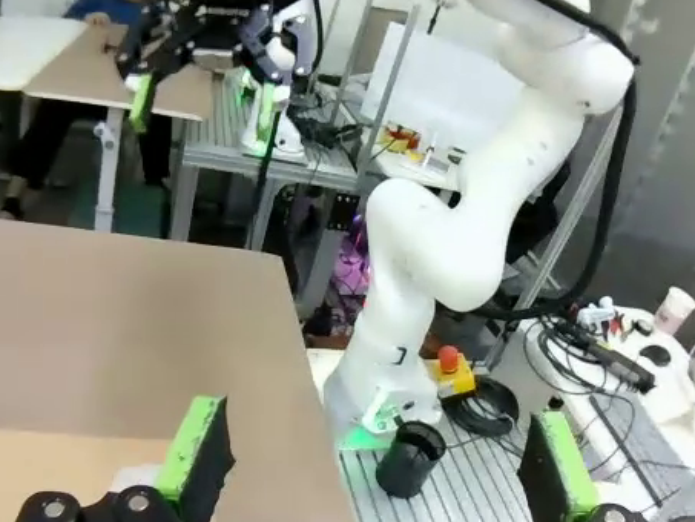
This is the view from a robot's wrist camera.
- the surface at 609,519 distance from viewpoint: 84 millimeters
- Euclidean distance the surface at 497,432 to the surface at 217,25: 706 millimeters
- the surface at 445,389 camera distance: 847 millimeters
- the surface at 184,459 depth from viewpoint: 106 millimeters
- measured distance the surface at 373,435 to the surface at 184,459: 671 millimeters
- camera-nearest of the surface at 108,86 and the surface at 497,432: The surface at 497,432
